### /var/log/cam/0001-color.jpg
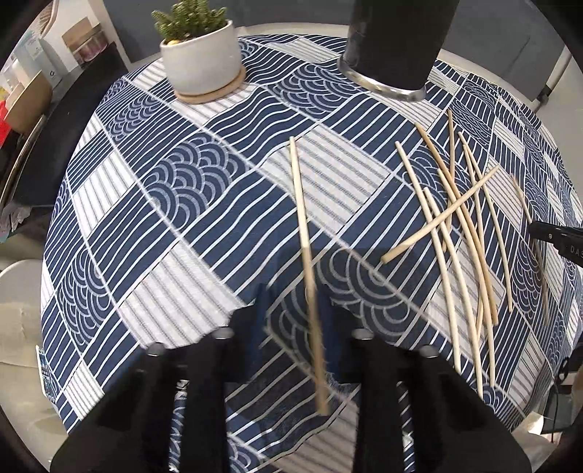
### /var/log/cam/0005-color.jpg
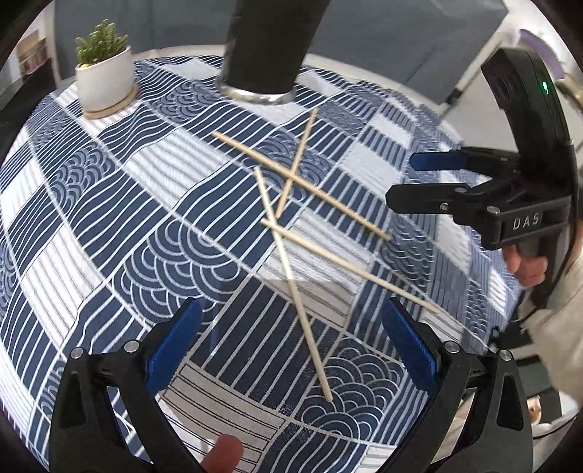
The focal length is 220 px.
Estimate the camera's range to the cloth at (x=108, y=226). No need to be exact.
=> 127 mm
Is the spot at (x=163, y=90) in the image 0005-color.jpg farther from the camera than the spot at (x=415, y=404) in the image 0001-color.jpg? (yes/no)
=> yes
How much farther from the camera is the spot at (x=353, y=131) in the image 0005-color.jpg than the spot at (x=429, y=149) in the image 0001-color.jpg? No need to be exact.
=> 109 mm
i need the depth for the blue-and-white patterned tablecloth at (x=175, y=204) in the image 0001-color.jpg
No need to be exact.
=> 147 mm
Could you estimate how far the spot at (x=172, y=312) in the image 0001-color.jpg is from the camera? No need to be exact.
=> 123 mm
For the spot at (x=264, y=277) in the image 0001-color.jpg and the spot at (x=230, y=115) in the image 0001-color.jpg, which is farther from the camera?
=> the spot at (x=230, y=115) in the image 0001-color.jpg
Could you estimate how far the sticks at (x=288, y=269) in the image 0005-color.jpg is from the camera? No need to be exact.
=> 158 mm
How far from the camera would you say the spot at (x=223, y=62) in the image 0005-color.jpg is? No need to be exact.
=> 215 mm
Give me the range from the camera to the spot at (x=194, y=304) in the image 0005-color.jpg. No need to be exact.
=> 101 mm
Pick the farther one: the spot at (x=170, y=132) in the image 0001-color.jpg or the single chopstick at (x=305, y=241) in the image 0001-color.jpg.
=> the spot at (x=170, y=132) in the image 0001-color.jpg
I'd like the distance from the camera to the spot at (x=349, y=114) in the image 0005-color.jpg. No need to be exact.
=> 298 mm
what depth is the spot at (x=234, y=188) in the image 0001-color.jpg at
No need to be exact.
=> 151 mm
